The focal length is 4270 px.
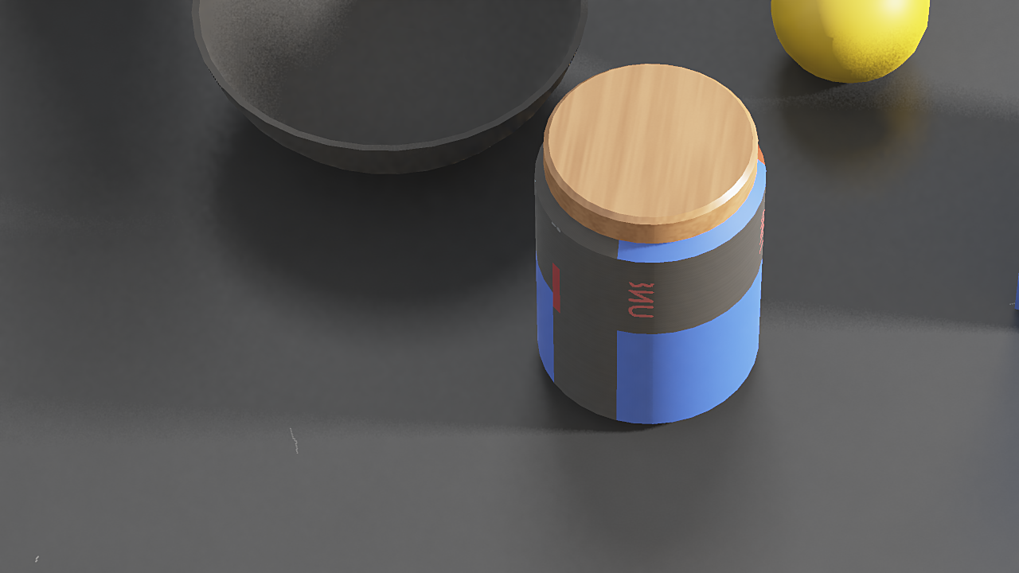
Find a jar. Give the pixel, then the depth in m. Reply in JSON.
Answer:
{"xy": [649, 243], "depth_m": 1.615}

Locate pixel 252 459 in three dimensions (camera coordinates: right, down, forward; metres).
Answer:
(-0.102, 0.069, 1.692)

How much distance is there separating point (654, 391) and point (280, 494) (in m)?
0.153

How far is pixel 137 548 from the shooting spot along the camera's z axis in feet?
5.461

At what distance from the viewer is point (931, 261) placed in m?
1.751

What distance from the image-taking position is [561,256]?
1638mm

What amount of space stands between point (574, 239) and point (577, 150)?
0.111 ft

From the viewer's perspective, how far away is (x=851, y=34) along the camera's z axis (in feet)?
5.811

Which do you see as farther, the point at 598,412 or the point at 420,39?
the point at 420,39

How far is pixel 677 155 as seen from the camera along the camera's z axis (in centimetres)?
162.3

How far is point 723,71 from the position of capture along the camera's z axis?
1820mm

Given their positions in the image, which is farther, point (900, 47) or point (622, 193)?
point (900, 47)

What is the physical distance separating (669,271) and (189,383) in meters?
0.217

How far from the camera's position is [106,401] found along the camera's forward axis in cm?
171.1

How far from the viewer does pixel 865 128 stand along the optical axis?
179.8 centimetres

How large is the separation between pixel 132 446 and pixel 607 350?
0.640 ft

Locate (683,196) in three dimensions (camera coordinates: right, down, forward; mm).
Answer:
(66, -34, 1609)
